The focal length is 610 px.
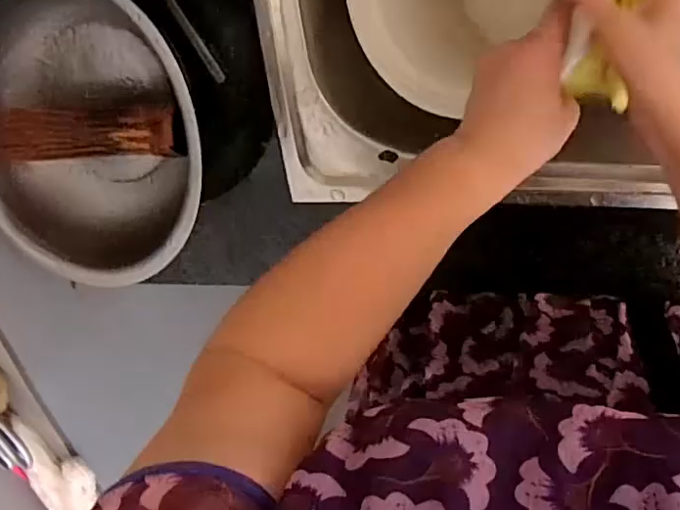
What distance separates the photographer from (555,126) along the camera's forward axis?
355 mm

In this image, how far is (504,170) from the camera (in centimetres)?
36.2

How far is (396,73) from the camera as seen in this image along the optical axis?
1.534 feet

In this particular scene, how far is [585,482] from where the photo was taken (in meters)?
0.231

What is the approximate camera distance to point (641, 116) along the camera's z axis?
31.6 centimetres

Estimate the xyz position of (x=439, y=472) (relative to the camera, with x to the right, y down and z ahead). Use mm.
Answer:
(40, 91, 238)

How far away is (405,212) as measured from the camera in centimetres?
37.1

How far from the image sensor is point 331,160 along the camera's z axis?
49.9cm

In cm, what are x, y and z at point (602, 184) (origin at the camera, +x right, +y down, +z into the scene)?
(20.2, -5.8, 43.7)

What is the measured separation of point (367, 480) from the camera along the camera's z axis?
240mm

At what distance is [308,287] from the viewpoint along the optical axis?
0.364 metres
